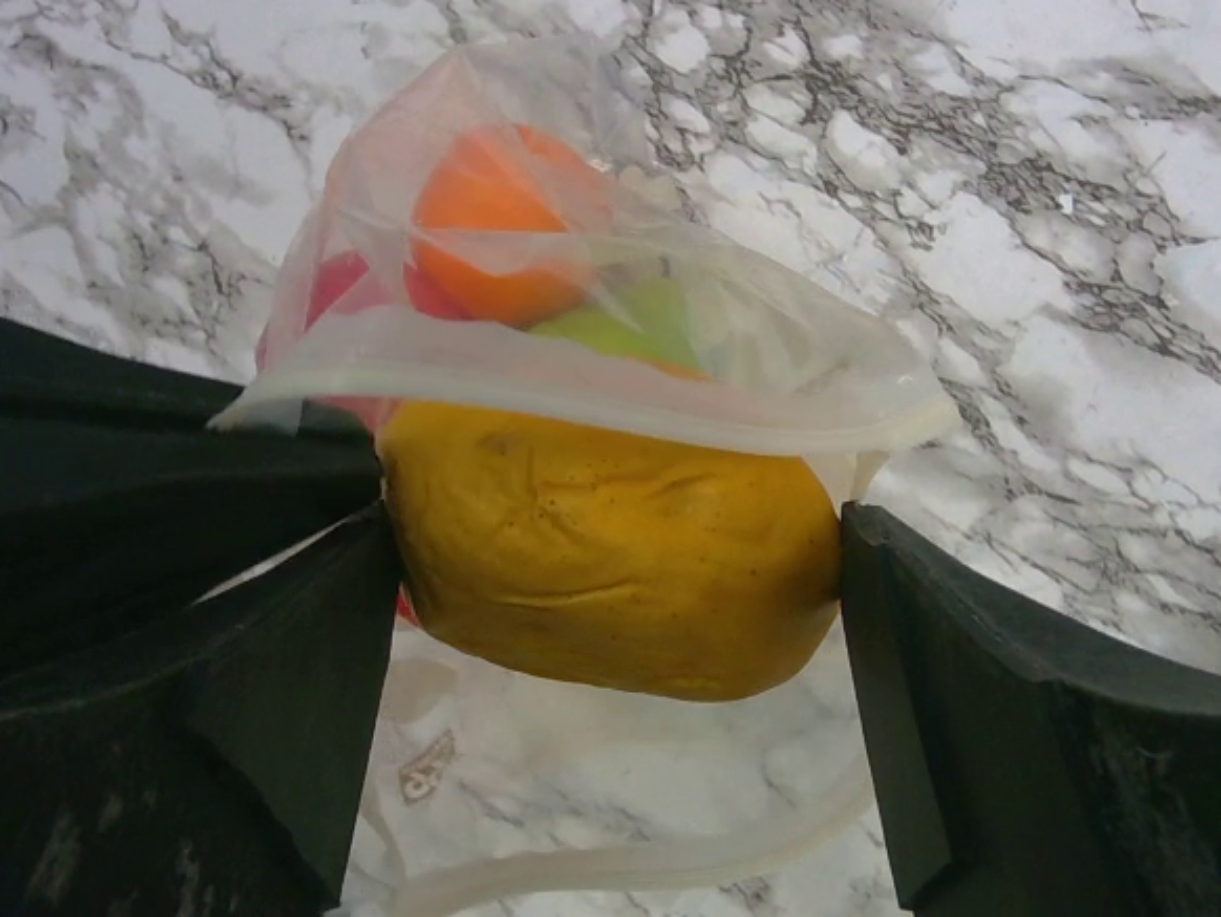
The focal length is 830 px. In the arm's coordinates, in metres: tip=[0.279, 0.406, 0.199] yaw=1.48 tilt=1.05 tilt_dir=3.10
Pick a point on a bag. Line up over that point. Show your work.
Bag: at (485, 750)
Spot straight below the gripper: (635, 527)
Offset right in the picture ~ -0.086 m
Offset up in the picture ~ -0.077 m
Picture right, in the arm's axes = (cos(yaw), sin(yaw)) = (cos(1.48), sin(1.48)) = (0.091, 0.996)
Picture up, in the arm's axes = (-sin(yaw), cos(yaw)) = (-0.996, 0.091)
Move = offset right * picture right + offset up * picture up = -0.086 * (0.091, 0.996) + (-0.077) * (-0.996, 0.091) = (0.069, -0.093) m
Goal = tip + move = (0.279, 0.406) + (0.069, -0.093) = (0.348, 0.313) m
Length of the move = sqrt(0.069**2 + (-0.093)**2) = 0.116 m
Lined up before moving (within 0.02 m)? 0.116 >= 0.02, so no
